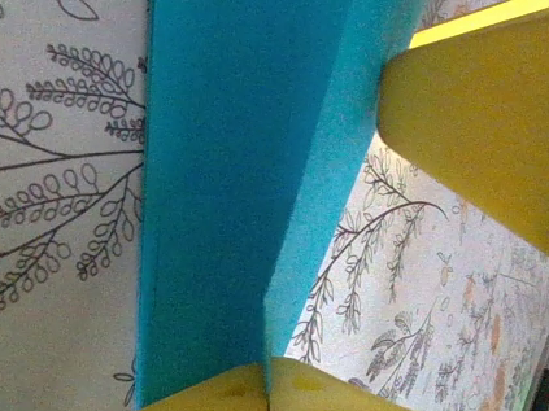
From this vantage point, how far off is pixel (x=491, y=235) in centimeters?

Roughly 27.9cm.

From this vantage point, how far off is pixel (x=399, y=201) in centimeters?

Roughly 17.3cm.

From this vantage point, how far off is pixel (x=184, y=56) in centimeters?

Roughly 8.5cm.

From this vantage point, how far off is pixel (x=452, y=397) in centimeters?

Roughly 22.9cm.

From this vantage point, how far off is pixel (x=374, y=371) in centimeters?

Roughly 16.1cm.

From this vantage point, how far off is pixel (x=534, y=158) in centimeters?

Roughly 6.7cm.

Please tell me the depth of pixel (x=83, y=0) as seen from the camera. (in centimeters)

7.4cm, roughly.

